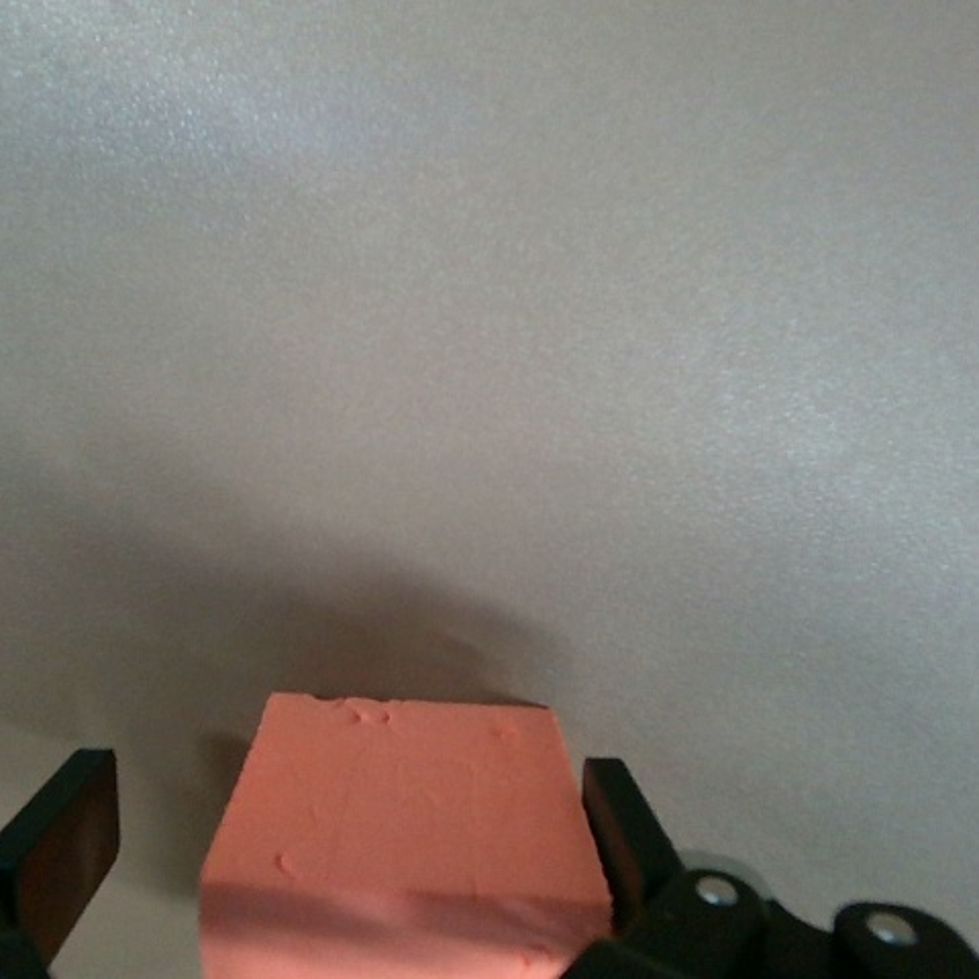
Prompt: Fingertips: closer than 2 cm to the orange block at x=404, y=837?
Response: nope

